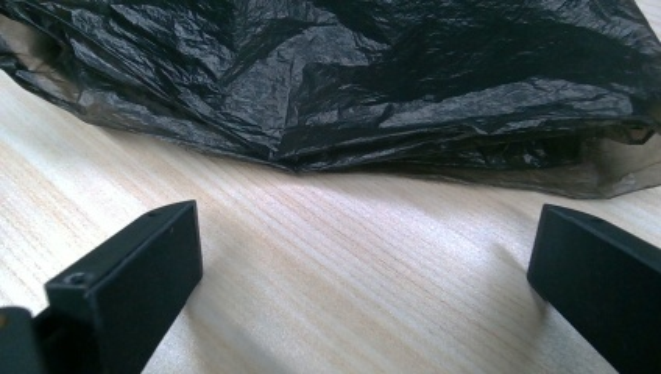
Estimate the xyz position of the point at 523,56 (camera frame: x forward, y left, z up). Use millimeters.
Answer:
(112, -64, 43)

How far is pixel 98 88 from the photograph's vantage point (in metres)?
0.117

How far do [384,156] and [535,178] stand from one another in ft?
0.179

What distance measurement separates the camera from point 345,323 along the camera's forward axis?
116mm

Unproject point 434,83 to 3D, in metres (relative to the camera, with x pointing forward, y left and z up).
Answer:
(0.113, -0.035, 0.035)

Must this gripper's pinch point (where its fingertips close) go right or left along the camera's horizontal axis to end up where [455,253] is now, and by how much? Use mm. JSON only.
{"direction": "right", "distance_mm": 39}

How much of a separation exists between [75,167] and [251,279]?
9.7cm

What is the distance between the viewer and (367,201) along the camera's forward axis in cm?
13.8

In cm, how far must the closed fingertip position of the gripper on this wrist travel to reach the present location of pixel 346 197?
2.7

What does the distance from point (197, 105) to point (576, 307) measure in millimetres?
123

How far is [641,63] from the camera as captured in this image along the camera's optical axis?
98 mm

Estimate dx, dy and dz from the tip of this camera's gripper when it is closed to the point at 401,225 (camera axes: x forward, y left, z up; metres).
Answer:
(0.021, -0.019, -0.008)

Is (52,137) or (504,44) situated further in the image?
(52,137)

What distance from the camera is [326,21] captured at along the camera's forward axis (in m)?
0.128

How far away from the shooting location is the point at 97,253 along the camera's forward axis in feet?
0.210

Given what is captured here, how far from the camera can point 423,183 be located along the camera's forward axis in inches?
5.51

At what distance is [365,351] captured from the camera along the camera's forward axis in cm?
11.2

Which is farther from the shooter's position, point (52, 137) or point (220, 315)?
point (52, 137)

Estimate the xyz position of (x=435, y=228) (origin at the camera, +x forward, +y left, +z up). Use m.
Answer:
(0.133, -0.041, -0.016)

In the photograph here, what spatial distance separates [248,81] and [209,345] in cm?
9.2

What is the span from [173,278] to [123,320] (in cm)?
1.7

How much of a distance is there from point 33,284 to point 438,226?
0.503ft

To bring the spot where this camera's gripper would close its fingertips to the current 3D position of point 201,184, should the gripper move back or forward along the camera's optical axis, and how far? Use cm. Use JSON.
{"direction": "forward", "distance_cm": 3.1}

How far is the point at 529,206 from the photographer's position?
0.428 feet
